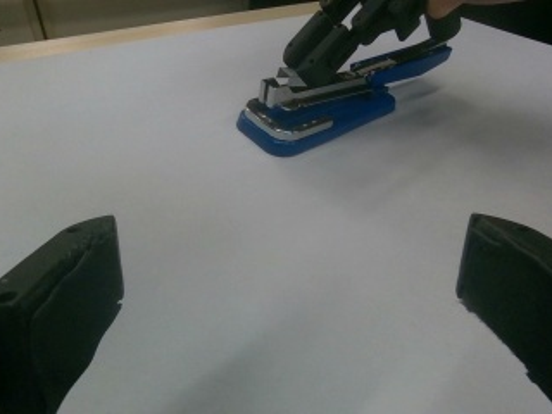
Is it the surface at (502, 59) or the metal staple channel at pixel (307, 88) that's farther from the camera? the surface at (502, 59)
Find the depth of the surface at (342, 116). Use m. around 0.283 meters
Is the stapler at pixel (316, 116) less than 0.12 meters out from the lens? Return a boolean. false
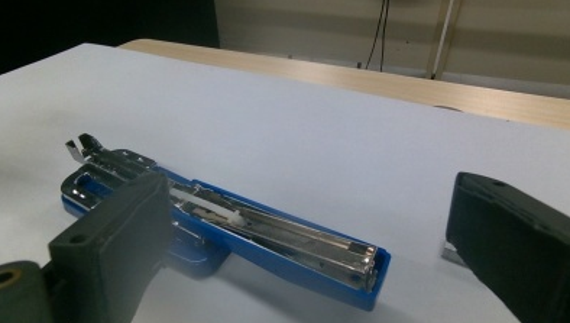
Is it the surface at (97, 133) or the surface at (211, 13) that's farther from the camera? the surface at (211, 13)
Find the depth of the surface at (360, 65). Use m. around 1.415 meters
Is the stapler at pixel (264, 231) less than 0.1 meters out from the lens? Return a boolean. false
